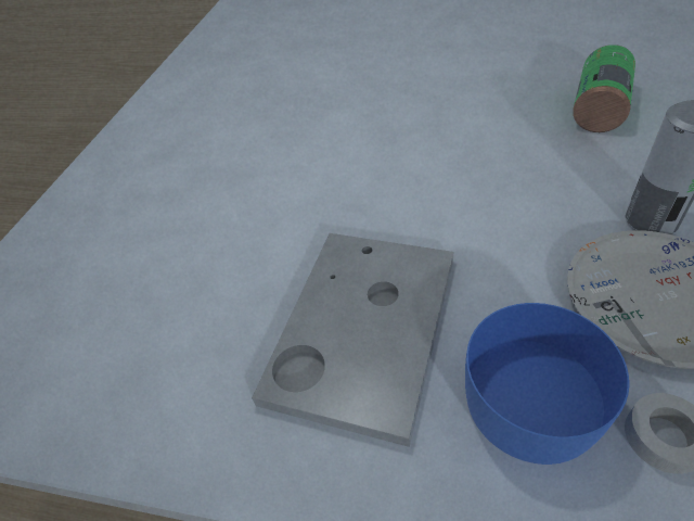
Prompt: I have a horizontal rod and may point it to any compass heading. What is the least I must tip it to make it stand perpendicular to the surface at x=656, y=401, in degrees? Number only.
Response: 90

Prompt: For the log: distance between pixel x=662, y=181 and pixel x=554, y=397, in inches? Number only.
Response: 9.5

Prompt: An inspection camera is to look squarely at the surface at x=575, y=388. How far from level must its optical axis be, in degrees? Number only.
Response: 90

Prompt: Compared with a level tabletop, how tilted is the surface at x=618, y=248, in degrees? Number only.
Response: 23

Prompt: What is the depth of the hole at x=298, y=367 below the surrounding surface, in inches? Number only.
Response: 0.5

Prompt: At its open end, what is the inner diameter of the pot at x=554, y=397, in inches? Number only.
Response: 4.5

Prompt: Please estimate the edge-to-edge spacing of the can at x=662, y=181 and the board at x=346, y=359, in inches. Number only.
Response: 7.7

